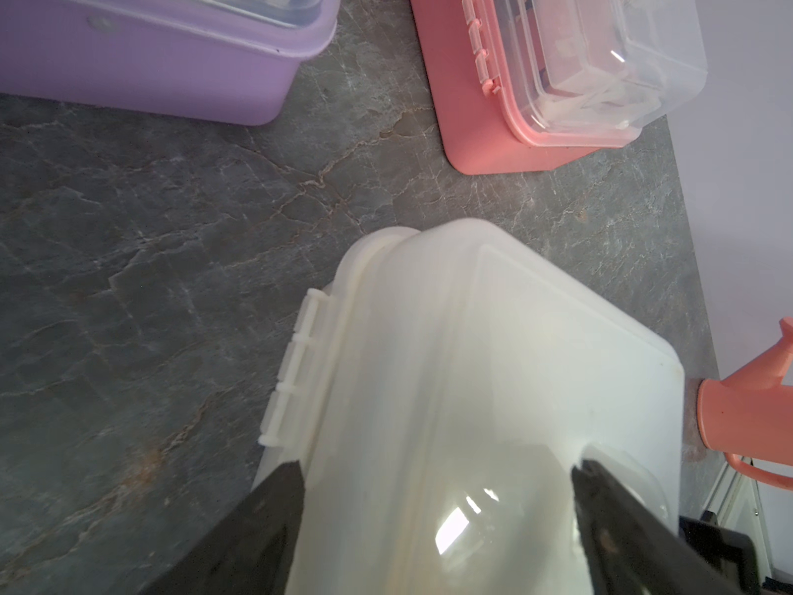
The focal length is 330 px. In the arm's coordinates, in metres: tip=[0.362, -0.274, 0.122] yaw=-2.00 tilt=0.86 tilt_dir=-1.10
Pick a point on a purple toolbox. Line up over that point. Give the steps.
Purple toolbox: pixel (131, 56)
Where the gripper would land: (430, 482)
Gap right in the picture ≈ -0.085 m
Gap up in the picture ≈ 0.130 m
Picture right, in the arm's axes = (cos(yaw), sin(yaw)) = (cos(-2.00), sin(-2.00)) = (-0.416, -0.909)
Picture up, in the arm's axes = (-sin(yaw), cos(yaw)) = (0.909, -0.416)
Move = gap right * picture right + gap up * picture up = -0.085 * (-0.416, -0.909) + 0.130 * (0.909, -0.416) = (0.154, 0.023) m
Goal = tip + move = (0.362, -0.274) + (0.154, 0.023) = (0.516, -0.251) m
Distance to move = sqrt(0.154^2 + 0.023^2) = 0.156 m
Lined up to begin with (within 0.02 m)? 0.156 >= 0.02, so no
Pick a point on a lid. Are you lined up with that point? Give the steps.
Lid: pixel (464, 334)
Where the gripper would land: (430, 482)
Gap right in the picture ≈ -0.002 m
Gap up in the picture ≈ 0.038 m
Picture right, in the arm's axes = (cos(yaw), sin(yaw)) = (cos(-2.00), sin(-2.00)) = (-0.416, -0.909)
Picture up, in the arm's axes = (-sin(yaw), cos(yaw)) = (0.909, -0.416)
Move = gap right * picture right + gap up * picture up = -0.002 * (-0.416, -0.909) + 0.038 * (0.909, -0.416) = (0.035, -0.014) m
Goal = tip + move = (0.362, -0.274) + (0.035, -0.014) = (0.397, -0.288) m
Distance to move = sqrt(0.035^2 + (-0.014)^2) = 0.038 m
Lined up (within 0.02 m)? 0.038 >= 0.02, so no
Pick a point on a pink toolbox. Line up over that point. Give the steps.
Pink toolbox: pixel (491, 118)
Where the gripper would land: (430, 482)
Gap right in the picture ≈ 0.078 m
Gap up in the picture ≈ 0.164 m
Picture right, in the arm's axes = (cos(yaw), sin(yaw)) = (cos(-2.00), sin(-2.00)) = (-0.416, -0.909)
Picture up, in the arm's axes = (-sin(yaw), cos(yaw)) = (0.909, -0.416)
Move = gap right * picture right + gap up * picture up = 0.078 * (-0.416, -0.909) + 0.164 * (0.909, -0.416) = (0.117, -0.139) m
Goal = tip + move = (0.362, -0.274) + (0.117, -0.139) = (0.479, -0.413) m
Distance to move = sqrt(0.117^2 + (-0.139)^2) = 0.182 m
Lined up to begin with (within 0.02 m)? 0.182 >= 0.02, so no
